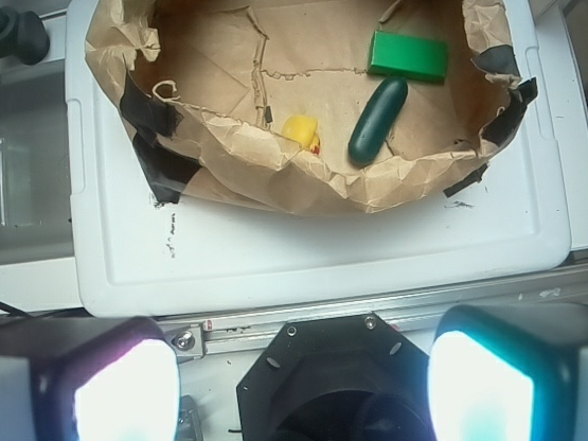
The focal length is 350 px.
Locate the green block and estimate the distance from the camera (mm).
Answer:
(409,56), 278 mm

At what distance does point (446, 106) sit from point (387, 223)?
0.358 feet

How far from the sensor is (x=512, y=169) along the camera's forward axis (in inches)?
11.45

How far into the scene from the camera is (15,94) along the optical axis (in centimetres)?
32.4

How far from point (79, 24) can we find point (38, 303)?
0.863ft

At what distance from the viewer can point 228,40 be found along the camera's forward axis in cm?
29.8

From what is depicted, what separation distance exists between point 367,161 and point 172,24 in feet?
0.696

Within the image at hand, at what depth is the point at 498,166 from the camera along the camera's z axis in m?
0.291

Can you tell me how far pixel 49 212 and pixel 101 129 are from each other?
99 millimetres

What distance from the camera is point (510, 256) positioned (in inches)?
11.21

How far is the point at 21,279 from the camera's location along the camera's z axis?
313 millimetres

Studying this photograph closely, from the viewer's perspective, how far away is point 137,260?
0.959ft

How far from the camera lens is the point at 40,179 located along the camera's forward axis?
0.321 meters

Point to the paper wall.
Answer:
[320,182]

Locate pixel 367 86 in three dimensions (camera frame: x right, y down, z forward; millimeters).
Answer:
(62, -114, 294)

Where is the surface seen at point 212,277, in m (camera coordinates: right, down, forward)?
(-0.068, 0.047, 0.290)
